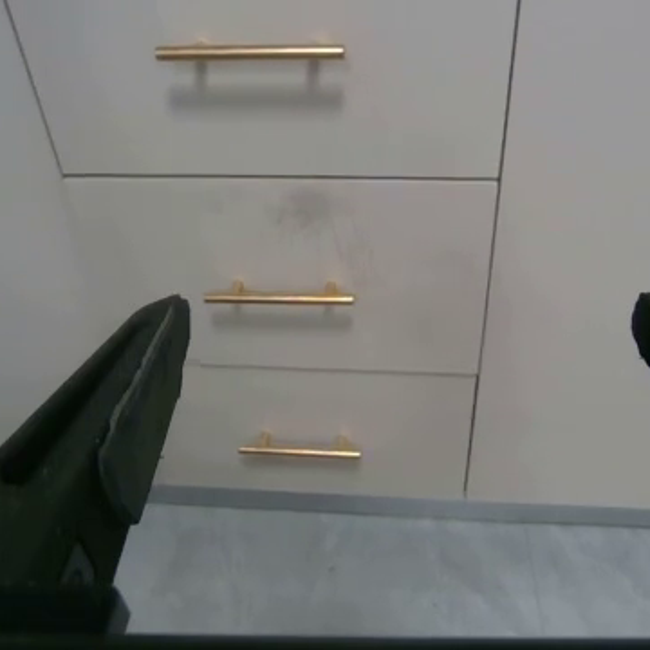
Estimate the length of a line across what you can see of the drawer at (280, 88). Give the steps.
Real span ≈ 39.8 cm
Opposite edges: (37, 88), (506, 88)
Span in pixels = 506 - 37 = 469 px
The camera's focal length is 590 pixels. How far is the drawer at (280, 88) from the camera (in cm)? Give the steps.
Distance from the camera = focal length * real span / span in pixels = 590 * 39.8 / 469 = 50.1 cm
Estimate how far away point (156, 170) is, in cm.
54.4
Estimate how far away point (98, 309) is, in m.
0.655
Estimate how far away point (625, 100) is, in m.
0.480
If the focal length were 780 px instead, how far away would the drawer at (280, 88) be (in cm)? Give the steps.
Distance from the camera = focal length * real span / span in pixels = 780 * 39.8 / 469 = 66.2 cm
